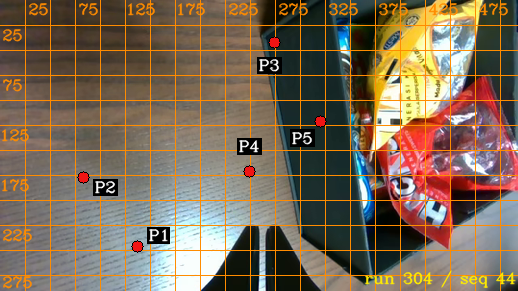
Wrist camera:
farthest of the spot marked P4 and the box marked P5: the spot marked P4
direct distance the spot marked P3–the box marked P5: 7.2 cm
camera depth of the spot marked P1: 18.6 cm
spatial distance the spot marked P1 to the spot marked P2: 6.1 cm
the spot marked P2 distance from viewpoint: 16.9 cm
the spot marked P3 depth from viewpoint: 19.8 cm
